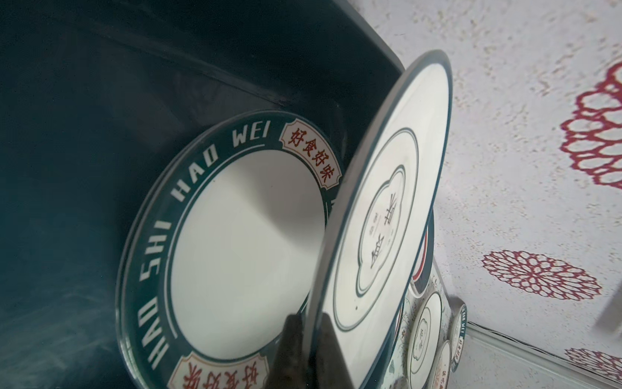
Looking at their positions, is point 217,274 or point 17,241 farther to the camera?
point 217,274

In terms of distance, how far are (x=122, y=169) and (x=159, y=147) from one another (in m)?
0.02

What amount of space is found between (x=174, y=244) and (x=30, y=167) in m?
0.06

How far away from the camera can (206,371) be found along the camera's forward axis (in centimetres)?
14.7

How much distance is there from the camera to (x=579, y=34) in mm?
204

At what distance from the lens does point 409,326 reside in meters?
0.48

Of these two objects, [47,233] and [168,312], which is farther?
[168,312]

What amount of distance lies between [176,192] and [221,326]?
0.09 meters

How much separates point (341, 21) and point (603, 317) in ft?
2.38

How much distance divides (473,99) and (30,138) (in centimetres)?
36.2

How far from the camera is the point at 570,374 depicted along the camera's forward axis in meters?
0.73

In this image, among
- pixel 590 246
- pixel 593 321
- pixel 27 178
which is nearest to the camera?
pixel 27 178

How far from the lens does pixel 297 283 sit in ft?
0.68

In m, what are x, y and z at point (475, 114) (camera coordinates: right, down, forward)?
(0.197, -0.090, 0.299)

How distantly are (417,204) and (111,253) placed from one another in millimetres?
176

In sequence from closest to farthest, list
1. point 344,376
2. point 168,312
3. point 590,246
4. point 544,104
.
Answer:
1. point 344,376
2. point 168,312
3. point 544,104
4. point 590,246

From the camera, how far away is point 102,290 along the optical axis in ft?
0.40

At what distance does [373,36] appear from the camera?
0.481ft

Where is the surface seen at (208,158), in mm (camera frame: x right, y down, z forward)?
(-52, -17, 125)

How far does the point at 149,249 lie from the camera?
0.362 feet

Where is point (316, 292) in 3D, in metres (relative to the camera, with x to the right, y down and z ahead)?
(0.001, 0.026, 0.072)

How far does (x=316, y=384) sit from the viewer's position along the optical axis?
0.07 meters

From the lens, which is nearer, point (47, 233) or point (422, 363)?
point (47, 233)
